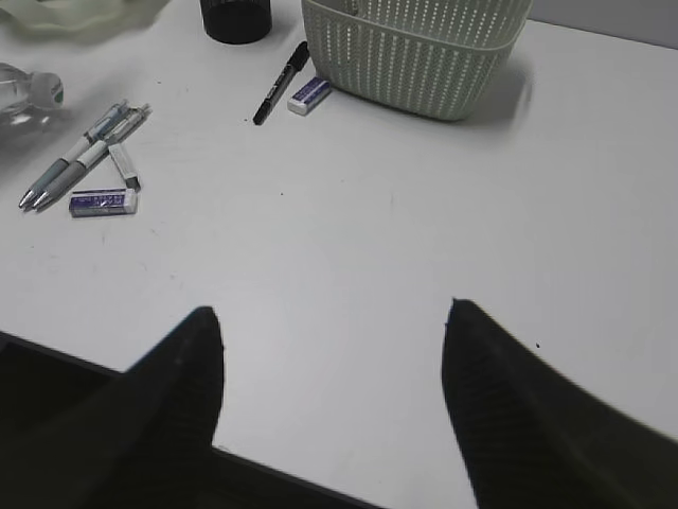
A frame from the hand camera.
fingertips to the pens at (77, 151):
17 in
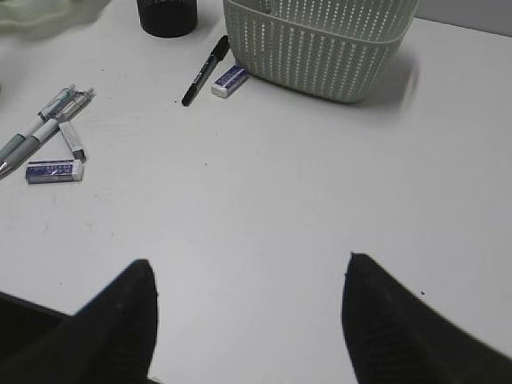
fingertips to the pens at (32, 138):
16 in
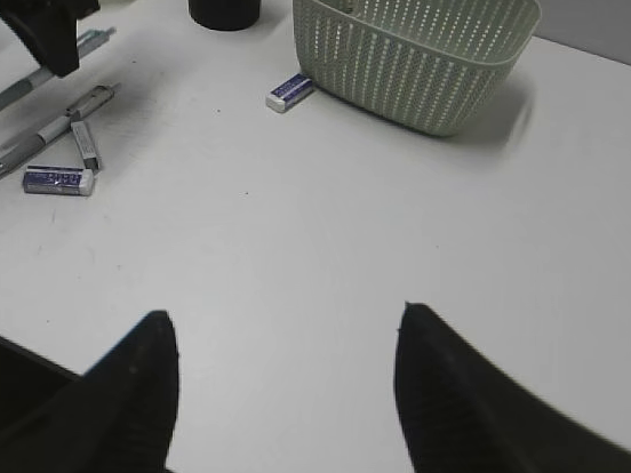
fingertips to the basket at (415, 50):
15 in
